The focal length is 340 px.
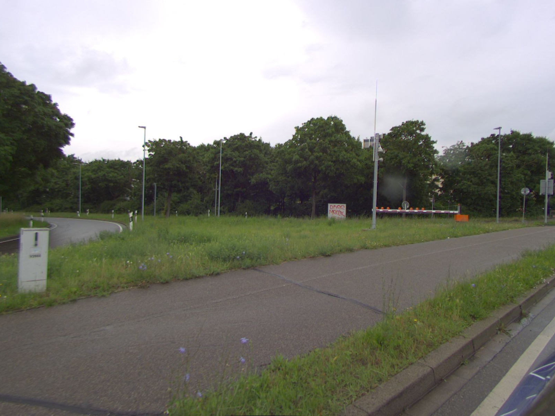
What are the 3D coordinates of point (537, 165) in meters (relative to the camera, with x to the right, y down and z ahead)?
(36.10, -5.69, 49.32)

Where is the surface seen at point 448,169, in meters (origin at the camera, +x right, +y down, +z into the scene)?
(22.72, -4.99, 46.75)

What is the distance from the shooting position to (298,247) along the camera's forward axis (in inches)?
371

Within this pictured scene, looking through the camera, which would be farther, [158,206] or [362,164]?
[158,206]

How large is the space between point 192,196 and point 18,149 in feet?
100.0

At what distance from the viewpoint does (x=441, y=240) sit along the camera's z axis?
13118mm

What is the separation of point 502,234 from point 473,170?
1306 inches

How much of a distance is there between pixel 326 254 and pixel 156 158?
93.8 feet

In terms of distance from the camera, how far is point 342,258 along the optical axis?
8168 mm

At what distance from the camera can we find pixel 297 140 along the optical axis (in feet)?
149

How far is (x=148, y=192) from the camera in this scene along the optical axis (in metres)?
61.9

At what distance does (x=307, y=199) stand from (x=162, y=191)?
25893 mm

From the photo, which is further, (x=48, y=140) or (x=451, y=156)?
(x=451, y=156)

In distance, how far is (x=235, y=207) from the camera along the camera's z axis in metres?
51.0

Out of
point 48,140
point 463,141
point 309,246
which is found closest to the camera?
point 309,246

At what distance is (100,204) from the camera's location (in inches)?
2965

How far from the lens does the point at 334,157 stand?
39648 millimetres

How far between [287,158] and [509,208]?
30.7 meters

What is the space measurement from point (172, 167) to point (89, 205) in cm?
5282

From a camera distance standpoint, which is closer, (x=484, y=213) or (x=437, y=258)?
(x=437, y=258)

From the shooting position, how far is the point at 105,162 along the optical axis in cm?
7048

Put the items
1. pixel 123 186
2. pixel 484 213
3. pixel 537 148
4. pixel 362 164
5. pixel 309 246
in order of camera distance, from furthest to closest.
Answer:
pixel 123 186
pixel 537 148
pixel 484 213
pixel 362 164
pixel 309 246

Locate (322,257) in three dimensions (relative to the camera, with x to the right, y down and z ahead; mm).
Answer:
(1063, 1136, 8334)
